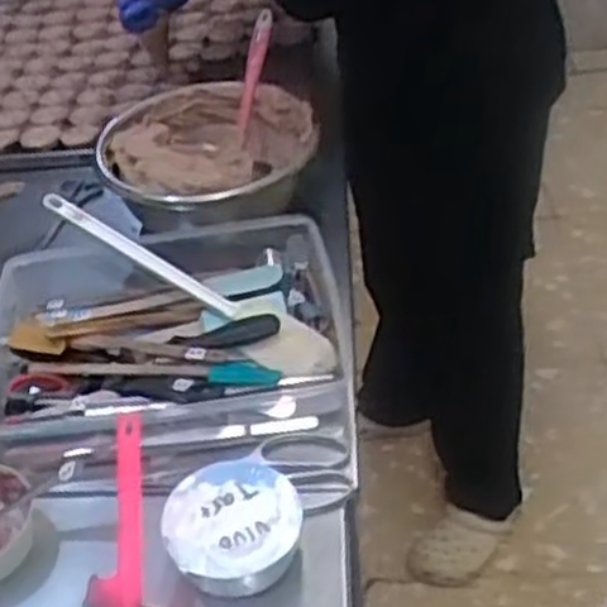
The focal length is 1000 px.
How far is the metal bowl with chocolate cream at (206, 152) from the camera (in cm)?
122.1
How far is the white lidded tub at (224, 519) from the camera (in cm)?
83.9
